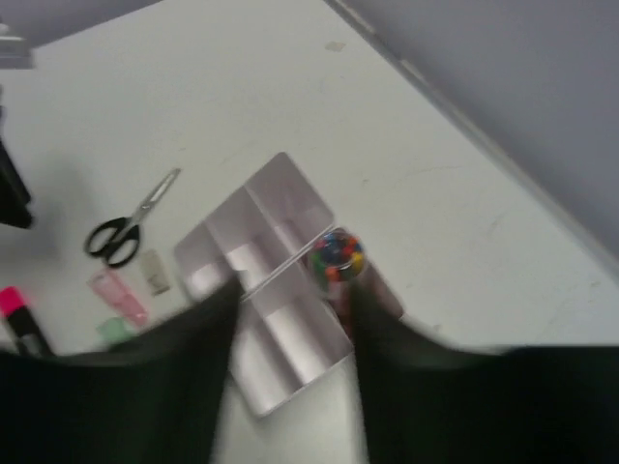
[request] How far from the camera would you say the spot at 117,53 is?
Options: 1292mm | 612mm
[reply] 612mm
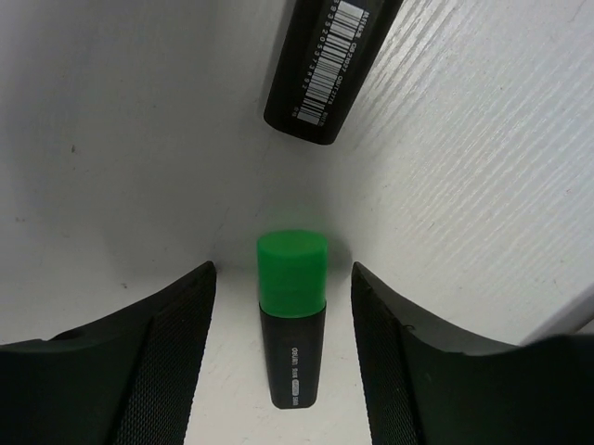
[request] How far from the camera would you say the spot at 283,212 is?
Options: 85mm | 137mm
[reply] 137mm
